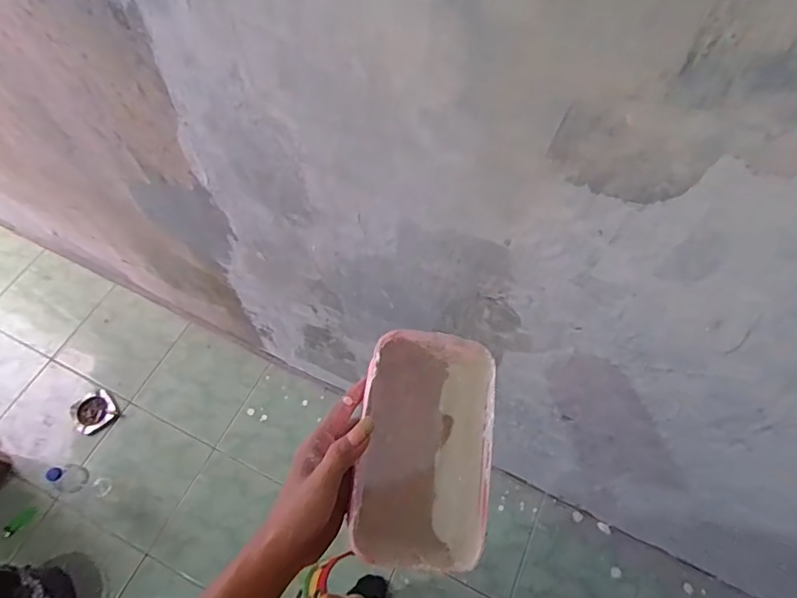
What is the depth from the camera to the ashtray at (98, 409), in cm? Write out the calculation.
Edges: (75, 427), (116, 402)
Physical size parallel to the image plane ~ 14.2 cm
Size in pixels = sqrt((116 - 75)**2 + (427 - 402)**2) = 48 px
Focal length ~ 500 px
Depth = focal length * physical size / size in pixels = 500 * 14.2 / 48 = 147.9 cm
